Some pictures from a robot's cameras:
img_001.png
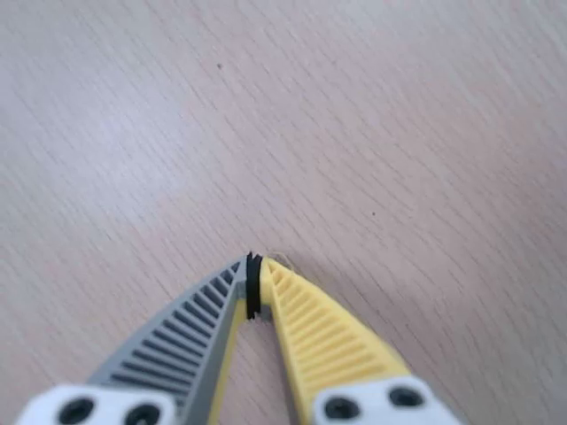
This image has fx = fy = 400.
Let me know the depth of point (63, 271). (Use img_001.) It's 137 millimeters away.
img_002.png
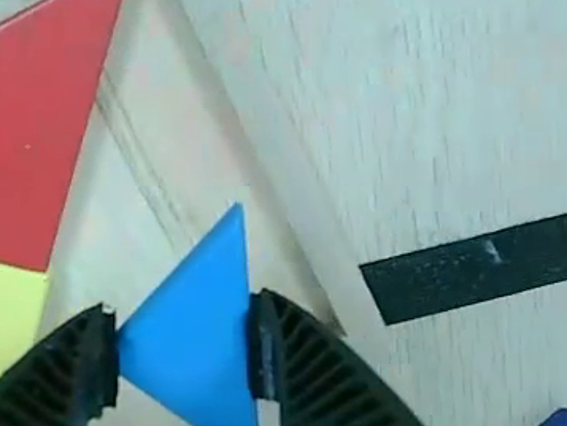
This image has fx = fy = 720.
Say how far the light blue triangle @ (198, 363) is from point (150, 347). roughly 9 millimeters
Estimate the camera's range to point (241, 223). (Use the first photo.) It's roughly 132 millimeters from the lens.
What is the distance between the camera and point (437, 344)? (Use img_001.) Approximately 129 millimeters.
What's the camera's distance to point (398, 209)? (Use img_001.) I'd estimate 127 millimeters.
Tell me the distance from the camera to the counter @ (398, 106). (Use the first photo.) Its depth is about 125 millimeters.
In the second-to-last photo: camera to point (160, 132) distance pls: I'd estimate 131 millimeters.
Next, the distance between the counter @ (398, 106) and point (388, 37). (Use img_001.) Just about 21 millimeters.
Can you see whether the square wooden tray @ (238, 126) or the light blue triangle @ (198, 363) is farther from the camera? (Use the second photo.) The square wooden tray sits farther back.
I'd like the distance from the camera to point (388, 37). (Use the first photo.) It's 124 millimeters away.
